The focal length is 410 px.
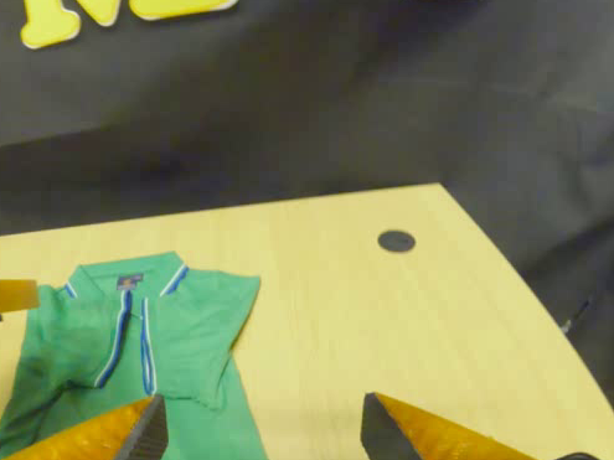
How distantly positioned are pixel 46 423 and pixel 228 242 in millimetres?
375

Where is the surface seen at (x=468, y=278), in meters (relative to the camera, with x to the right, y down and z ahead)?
(0.211, 0.070, 0.486)

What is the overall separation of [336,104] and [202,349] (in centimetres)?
43.1

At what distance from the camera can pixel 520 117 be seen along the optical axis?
562mm

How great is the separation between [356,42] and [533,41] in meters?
0.291

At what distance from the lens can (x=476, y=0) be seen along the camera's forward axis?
44.7 cm

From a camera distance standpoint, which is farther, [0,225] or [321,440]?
[0,225]

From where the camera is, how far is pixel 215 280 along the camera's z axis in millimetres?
499

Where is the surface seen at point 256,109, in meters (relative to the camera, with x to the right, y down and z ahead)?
(-0.073, -0.204, 0.565)

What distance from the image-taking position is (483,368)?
1.185 feet

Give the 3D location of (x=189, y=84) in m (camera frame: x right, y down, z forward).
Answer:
(-0.165, -0.239, 0.520)

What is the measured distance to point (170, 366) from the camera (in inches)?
14.17

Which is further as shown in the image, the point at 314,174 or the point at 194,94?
the point at 314,174

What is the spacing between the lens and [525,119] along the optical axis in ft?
1.830

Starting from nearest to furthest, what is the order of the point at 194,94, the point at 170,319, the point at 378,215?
the point at 170,319, the point at 194,94, the point at 378,215

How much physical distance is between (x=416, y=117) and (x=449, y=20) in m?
0.189

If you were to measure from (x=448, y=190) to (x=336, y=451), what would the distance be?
545 millimetres

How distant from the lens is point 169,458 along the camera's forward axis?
27.4cm

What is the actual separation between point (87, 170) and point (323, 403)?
550mm

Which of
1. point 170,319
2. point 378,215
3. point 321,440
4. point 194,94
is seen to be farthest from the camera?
point 378,215

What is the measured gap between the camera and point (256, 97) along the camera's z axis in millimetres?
550

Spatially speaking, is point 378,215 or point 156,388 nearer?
point 156,388

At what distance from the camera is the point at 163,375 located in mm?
349
